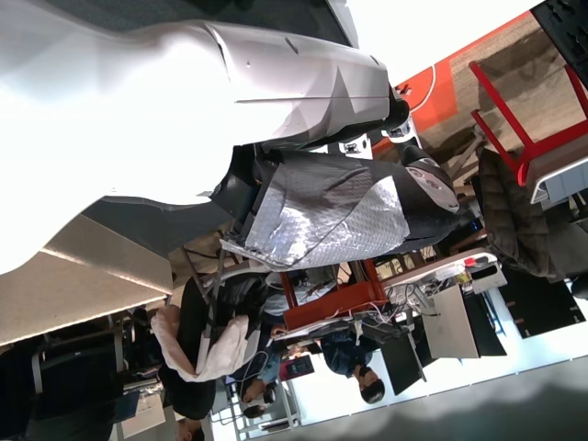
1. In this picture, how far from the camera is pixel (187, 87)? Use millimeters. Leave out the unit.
97
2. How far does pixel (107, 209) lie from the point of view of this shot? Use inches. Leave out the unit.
15.9
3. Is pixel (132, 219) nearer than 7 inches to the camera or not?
No
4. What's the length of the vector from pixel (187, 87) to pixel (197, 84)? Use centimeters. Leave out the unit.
0.3
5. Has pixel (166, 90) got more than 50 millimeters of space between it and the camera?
Yes
